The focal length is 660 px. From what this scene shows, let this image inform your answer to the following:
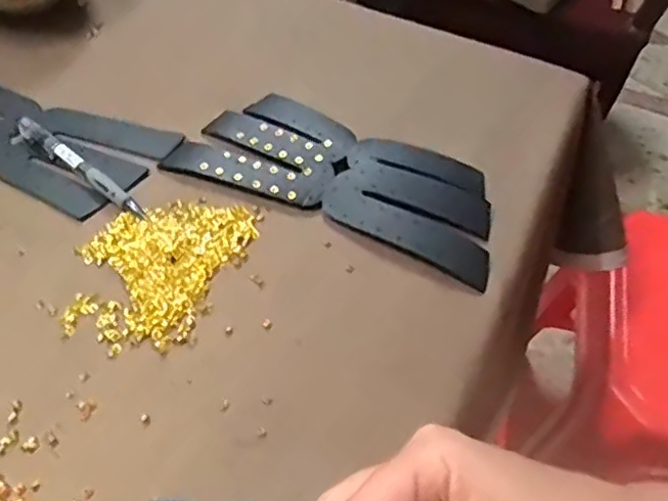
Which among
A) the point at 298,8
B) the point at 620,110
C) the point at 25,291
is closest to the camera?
the point at 25,291

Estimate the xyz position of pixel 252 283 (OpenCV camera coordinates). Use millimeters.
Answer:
(-52, 21, 413)

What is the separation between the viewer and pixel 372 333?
40.0 centimetres

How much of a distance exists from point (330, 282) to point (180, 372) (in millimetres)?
107

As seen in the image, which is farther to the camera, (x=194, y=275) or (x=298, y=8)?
(x=298, y=8)

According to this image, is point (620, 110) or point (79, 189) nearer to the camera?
point (79, 189)

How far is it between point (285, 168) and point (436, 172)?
10.3cm

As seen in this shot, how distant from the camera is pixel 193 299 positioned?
400 millimetres

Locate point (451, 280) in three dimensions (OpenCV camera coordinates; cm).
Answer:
(7.2, 1.8, 41.9)

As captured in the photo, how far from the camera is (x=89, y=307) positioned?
0.392 metres

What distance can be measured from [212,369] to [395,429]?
0.351 feet

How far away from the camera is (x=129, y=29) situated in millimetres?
553

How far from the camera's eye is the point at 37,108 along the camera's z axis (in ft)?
1.591

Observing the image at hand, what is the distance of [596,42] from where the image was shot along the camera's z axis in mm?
1087

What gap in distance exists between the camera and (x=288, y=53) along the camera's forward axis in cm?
56.6

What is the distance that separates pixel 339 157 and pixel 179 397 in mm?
198

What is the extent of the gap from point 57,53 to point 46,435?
331 millimetres

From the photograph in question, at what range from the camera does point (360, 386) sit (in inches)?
14.95

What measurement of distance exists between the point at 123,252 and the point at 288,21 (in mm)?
268

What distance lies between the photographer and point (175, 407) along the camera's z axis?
1.189 ft

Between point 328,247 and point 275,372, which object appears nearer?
point 275,372

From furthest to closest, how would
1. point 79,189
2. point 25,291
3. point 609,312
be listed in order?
point 609,312 → point 79,189 → point 25,291

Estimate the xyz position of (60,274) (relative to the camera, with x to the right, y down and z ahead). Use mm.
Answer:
(-171, 15, 405)
